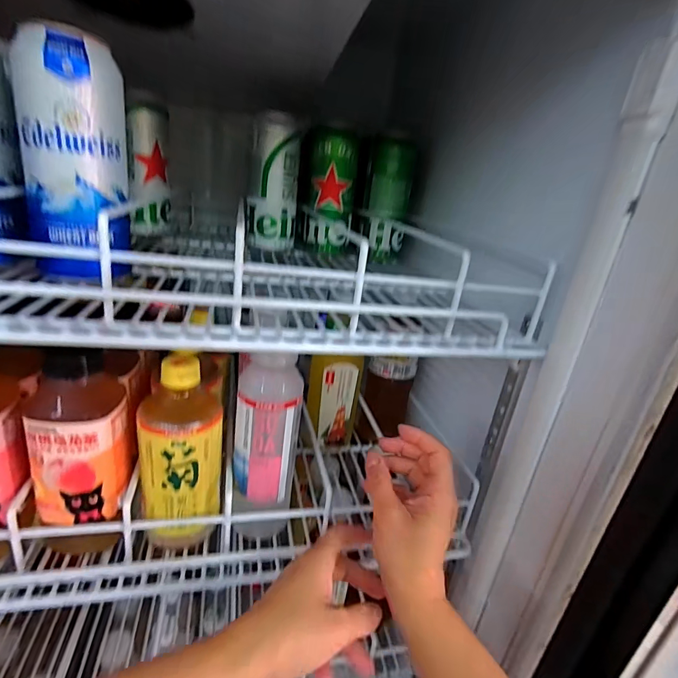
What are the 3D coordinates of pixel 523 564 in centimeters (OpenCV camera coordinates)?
(16.8, 20.5, 36.7)

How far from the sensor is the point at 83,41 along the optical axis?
10.26 inches

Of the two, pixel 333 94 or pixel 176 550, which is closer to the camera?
pixel 176 550

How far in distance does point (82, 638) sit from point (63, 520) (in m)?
0.287

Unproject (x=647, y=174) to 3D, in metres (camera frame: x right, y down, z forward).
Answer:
(0.202, -0.108, 0.264)

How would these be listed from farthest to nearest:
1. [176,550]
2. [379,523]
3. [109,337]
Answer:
[176,550], [379,523], [109,337]

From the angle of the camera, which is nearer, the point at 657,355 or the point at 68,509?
the point at 657,355

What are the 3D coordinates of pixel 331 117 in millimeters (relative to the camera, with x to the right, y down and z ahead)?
(-10, -288, 524)

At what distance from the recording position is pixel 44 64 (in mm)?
251

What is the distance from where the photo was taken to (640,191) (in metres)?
0.268

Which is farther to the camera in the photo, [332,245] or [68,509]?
[332,245]

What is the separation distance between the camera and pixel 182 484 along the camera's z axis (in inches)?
13.35

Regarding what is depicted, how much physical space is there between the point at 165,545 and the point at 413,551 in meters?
0.218

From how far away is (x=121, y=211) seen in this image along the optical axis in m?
0.306

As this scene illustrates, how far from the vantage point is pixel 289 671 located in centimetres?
24.6

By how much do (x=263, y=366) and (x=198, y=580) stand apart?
0.188 meters

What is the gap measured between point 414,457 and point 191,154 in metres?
0.580

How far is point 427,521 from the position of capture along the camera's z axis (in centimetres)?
30.3

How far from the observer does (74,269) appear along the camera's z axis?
302 mm

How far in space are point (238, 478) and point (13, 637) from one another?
402 mm

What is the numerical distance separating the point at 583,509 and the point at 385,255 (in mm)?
382

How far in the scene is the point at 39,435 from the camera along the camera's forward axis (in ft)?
0.977

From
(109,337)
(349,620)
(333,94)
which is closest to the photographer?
(109,337)
